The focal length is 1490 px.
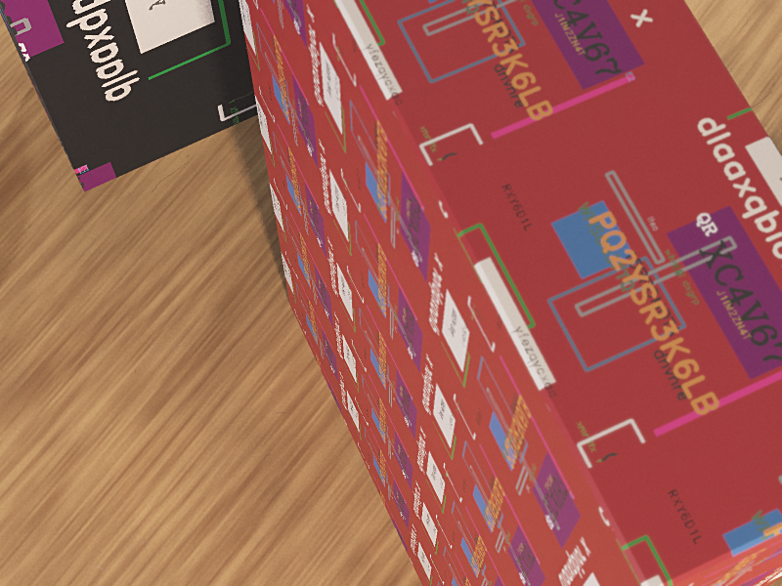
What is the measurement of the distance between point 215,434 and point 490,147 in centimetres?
32.1

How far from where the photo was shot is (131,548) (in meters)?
0.534

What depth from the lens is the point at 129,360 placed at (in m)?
0.559

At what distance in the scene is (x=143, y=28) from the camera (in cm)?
50.4

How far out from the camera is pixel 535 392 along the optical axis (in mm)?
237

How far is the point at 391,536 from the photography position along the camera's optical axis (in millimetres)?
536

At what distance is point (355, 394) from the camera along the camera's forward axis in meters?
0.481

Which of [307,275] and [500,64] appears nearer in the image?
[500,64]

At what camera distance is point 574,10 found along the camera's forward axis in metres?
0.258

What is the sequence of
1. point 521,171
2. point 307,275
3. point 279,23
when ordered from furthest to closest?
1. point 307,275
2. point 279,23
3. point 521,171

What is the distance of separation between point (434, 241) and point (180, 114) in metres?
0.321

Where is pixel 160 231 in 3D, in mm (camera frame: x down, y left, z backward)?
(-24, 89, -578)

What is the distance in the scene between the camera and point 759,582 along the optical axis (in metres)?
0.317

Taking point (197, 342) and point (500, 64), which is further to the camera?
point (197, 342)

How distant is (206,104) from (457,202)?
34.0 cm

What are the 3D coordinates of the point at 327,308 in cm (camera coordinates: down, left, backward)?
(0.5, 1.9, -45.5)

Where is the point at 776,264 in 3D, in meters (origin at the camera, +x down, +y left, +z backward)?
(-0.005, -0.062, -0.241)

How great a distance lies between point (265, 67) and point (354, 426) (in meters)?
0.186

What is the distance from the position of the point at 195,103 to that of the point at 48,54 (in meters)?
0.083

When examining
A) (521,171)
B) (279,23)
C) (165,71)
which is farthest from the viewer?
(165,71)

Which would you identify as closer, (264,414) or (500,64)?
(500,64)

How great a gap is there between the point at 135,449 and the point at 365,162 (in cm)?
27.9

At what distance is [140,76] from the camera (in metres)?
0.530
